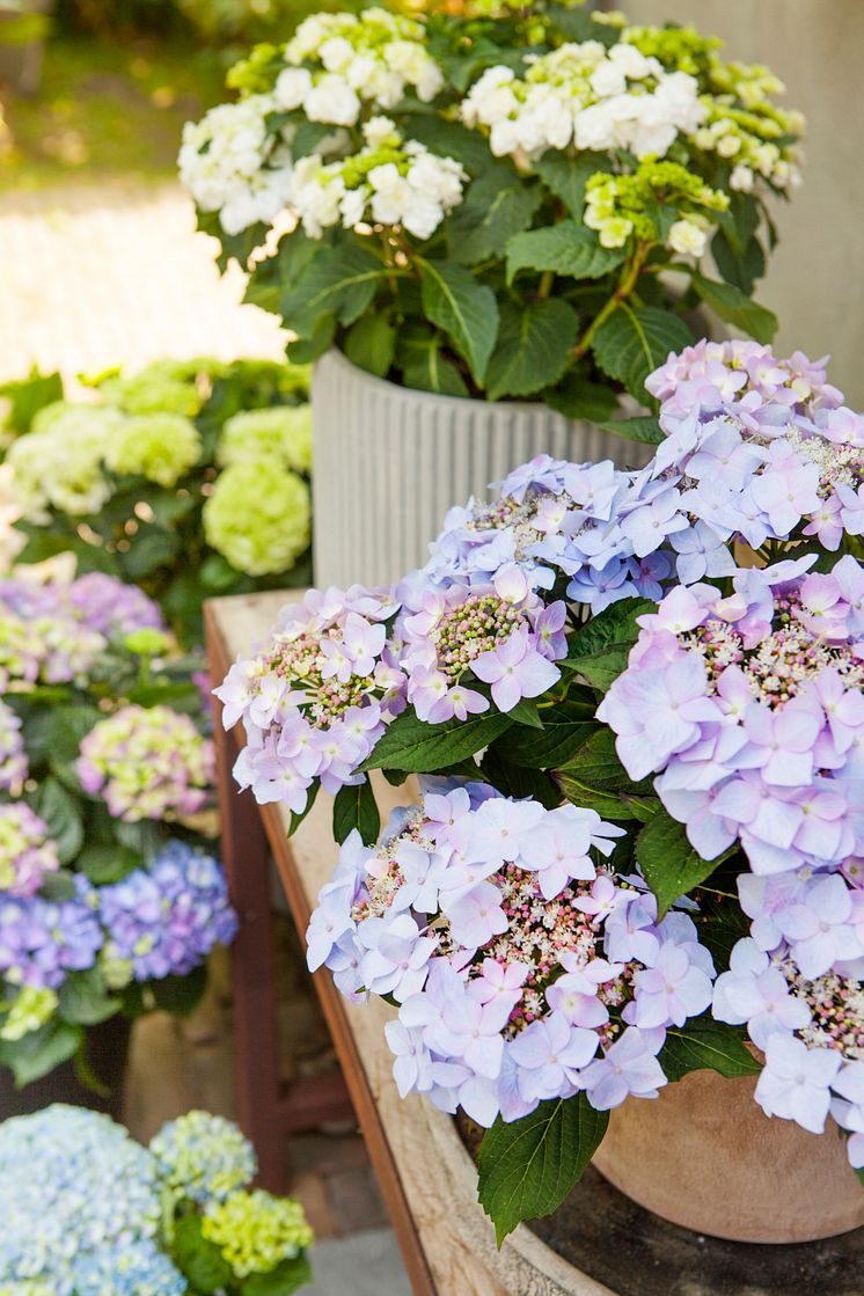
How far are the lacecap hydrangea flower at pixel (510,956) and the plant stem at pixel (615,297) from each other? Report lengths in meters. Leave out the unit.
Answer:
0.63
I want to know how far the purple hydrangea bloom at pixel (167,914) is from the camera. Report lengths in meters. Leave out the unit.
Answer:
1.85
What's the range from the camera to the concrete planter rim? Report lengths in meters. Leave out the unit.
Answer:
1.55
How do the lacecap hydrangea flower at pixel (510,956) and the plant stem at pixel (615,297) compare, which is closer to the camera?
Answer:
lacecap hydrangea flower
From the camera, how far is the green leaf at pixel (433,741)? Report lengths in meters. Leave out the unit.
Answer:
1.13
